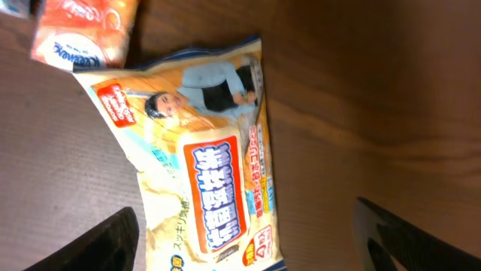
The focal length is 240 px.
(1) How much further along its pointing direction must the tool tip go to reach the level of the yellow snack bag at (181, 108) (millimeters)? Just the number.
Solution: 81
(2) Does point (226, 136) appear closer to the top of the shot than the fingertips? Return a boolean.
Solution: True
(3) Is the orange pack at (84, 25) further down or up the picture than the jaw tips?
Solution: Up
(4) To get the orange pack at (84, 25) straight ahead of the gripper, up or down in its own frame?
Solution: up
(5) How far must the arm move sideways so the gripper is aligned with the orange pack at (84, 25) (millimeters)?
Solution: 99 to the left
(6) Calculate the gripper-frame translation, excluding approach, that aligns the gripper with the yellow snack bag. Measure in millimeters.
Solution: 38 to the left, then 20 up
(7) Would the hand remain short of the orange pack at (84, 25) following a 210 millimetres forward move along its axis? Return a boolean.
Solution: False
